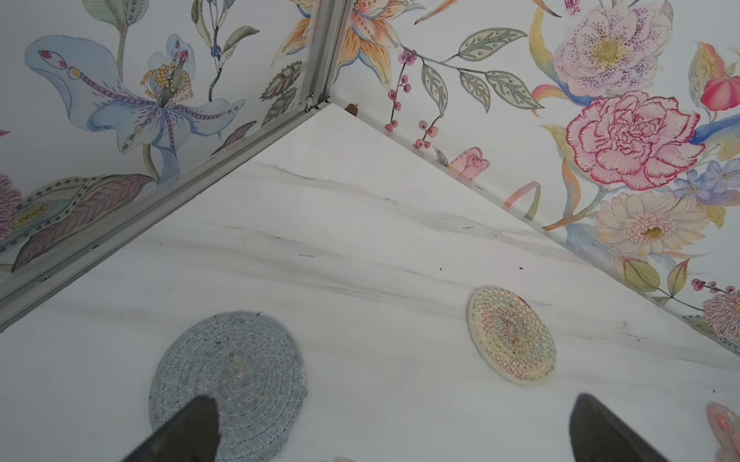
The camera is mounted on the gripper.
nearer the camera? the grey knitted coaster at pixel (228, 378) or pixel (499, 299)
Reply in plain English. Answer: Going with the grey knitted coaster at pixel (228, 378).
What's the front-to-back distance from pixel (103, 239) to pixel (511, 33), relative to the camera? Reply in plain English. Answer: Around 8.2 centimetres, I think.
Let me know the depth of pixel (457, 171). Reply in plain English. Answer: The depth is 59.2 centimetres.
I'd like to know which is nearer the camera: pixel (156, 362) or pixel (482, 221). Reply in plain English. Answer: pixel (156, 362)
How far from the camera would you say pixel (534, 168) is? Reply in plain English. Answer: Close to 53.7 centimetres.
